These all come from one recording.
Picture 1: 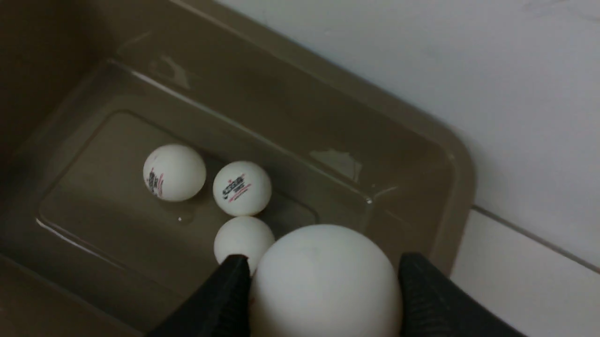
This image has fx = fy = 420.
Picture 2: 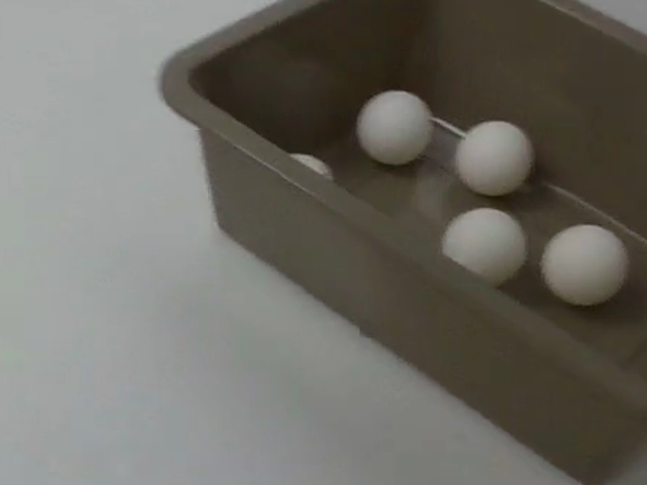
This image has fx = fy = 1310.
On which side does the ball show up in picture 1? left
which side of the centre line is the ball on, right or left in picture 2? right
